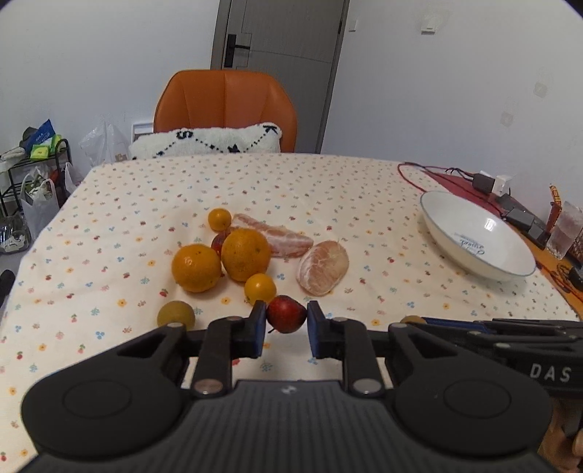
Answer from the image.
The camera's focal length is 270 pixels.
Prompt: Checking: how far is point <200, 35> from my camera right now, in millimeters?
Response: 1246

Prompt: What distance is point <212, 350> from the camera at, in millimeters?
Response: 79

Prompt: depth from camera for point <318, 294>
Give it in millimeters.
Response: 221

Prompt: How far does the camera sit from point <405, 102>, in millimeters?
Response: 1156

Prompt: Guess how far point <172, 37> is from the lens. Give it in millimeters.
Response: 1190

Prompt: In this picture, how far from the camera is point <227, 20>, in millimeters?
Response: 1227

